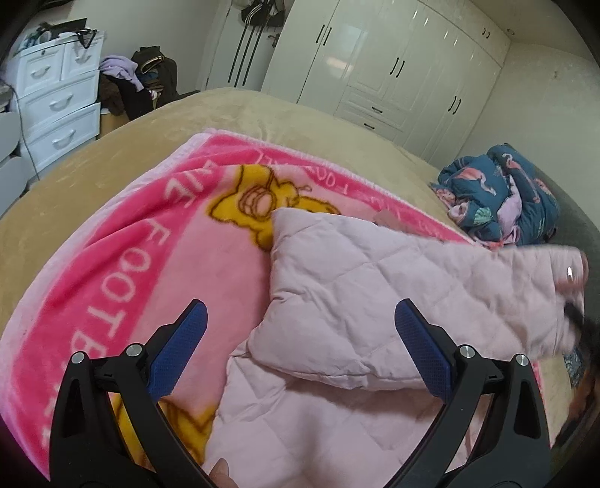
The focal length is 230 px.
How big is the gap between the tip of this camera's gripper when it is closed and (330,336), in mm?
77

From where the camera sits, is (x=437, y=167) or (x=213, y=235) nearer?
(x=213, y=235)

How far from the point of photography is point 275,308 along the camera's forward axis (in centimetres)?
19.4

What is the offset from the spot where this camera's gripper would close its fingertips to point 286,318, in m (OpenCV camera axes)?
(-0.011, 0.032, 0.057)

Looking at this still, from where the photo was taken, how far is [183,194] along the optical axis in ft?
0.989

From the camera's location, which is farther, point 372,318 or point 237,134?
point 237,134

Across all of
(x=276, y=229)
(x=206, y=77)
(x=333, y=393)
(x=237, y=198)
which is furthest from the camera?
(x=206, y=77)

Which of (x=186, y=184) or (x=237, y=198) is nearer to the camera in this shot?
(x=186, y=184)

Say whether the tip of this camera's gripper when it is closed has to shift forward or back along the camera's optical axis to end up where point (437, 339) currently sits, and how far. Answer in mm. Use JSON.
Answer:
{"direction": "back", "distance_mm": 57}

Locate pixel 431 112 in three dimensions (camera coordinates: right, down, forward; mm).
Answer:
(1462, -1414, 1978)

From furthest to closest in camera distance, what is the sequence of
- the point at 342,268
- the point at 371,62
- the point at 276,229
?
the point at 371,62 → the point at 276,229 → the point at 342,268

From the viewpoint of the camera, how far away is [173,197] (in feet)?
0.951

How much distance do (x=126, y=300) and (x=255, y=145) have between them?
0.451 metres

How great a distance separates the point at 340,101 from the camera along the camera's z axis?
2053mm

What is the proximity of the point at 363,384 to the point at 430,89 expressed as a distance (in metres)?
2.747

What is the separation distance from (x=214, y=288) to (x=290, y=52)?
7.860 feet

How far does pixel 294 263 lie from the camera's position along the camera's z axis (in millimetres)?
225

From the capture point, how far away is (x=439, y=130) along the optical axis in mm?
2096

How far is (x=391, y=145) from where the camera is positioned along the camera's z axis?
4.443 ft

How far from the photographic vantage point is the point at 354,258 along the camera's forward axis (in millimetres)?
240

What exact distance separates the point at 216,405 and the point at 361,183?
0.562m

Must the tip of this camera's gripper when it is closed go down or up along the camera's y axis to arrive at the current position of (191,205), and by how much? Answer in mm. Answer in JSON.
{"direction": "up", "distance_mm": 84}

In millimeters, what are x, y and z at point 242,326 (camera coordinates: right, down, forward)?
(-59, 89, 220)

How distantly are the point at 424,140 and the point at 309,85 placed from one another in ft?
4.700

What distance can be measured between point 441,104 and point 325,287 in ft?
9.062

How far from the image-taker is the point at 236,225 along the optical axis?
317 millimetres

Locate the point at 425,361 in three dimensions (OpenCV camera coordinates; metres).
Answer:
(0.051, 0.050, 0.074)
